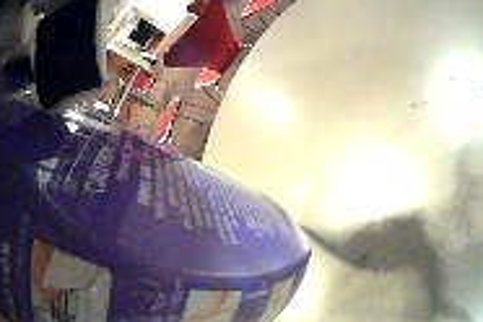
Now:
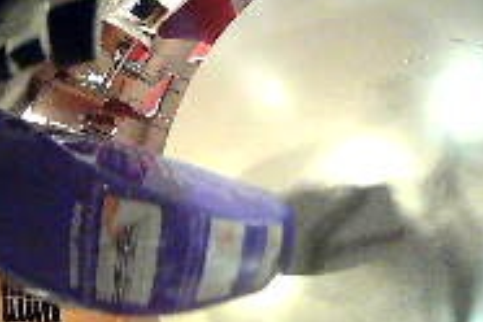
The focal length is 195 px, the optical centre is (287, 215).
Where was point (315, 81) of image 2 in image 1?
[333, 125]
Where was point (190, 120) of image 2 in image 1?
[220, 157]
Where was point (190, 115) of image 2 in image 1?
[219, 152]
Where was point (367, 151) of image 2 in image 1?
[382, 188]
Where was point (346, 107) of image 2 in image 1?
[362, 150]
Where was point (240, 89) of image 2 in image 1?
[265, 130]
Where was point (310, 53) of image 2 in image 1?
[325, 96]
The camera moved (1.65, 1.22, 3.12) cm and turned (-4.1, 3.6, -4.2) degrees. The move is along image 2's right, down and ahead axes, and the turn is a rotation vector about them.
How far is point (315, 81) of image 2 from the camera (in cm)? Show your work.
In image 1: (333, 125)
Lens distortion: too large to triangulate
Estimated depth ≈ 13.2 cm
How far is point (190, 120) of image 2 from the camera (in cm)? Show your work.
In image 1: (220, 157)
Lens distortion: too large to triangulate
Estimated depth ≈ 20.6 cm
